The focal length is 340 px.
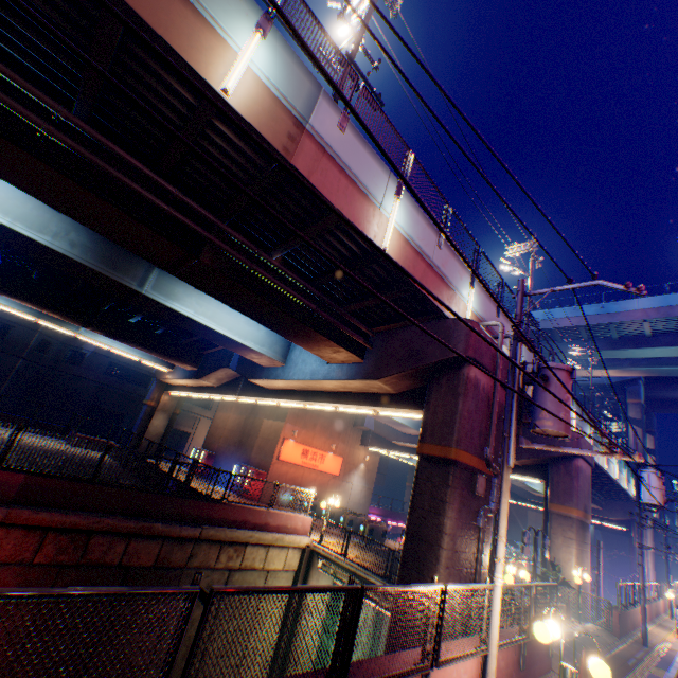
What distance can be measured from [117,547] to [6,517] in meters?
3.33

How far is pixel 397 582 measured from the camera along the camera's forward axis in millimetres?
9648

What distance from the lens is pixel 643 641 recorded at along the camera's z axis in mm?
15555

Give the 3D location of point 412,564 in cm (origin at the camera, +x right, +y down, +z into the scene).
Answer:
(208, 636, 957)

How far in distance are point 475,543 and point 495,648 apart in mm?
3603

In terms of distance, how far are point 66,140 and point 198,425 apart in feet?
144

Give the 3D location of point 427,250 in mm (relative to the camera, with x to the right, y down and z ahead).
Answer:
(2874, -2874, 11016)

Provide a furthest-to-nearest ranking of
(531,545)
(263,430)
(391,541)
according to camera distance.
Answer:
(531,545) > (263,430) > (391,541)

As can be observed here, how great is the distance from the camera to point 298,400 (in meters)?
17.8

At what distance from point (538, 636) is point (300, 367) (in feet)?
41.0

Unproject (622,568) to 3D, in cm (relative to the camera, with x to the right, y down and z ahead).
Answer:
(6640, 5374, 7944)

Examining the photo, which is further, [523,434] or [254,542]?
[523,434]

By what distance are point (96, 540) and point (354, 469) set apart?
74.2 feet

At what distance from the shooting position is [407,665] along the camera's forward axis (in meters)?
5.49

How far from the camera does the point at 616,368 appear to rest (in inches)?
1582

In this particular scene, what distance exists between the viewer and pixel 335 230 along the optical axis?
31.0 feet

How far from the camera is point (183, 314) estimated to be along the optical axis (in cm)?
1420

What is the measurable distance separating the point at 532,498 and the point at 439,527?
46951 millimetres

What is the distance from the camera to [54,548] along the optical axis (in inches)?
410

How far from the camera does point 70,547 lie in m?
10.7

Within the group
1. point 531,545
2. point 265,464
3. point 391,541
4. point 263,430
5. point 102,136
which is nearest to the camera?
point 102,136

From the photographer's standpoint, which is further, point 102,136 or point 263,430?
point 263,430

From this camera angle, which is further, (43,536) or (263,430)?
(263,430)
